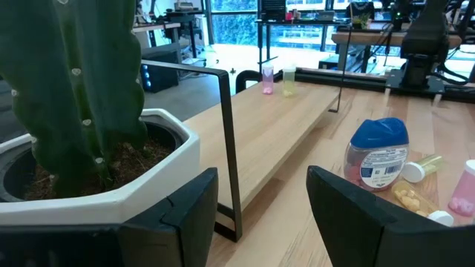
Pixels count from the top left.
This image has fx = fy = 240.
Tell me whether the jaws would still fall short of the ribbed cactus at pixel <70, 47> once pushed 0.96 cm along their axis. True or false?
true

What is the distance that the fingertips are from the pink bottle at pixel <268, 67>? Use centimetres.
43.9 cm

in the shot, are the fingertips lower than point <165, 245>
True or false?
false

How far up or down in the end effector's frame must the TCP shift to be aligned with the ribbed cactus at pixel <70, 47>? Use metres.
0.056 m up

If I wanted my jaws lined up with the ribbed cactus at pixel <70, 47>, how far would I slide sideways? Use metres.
0.089 m to the left

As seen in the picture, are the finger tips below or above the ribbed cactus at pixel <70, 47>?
below

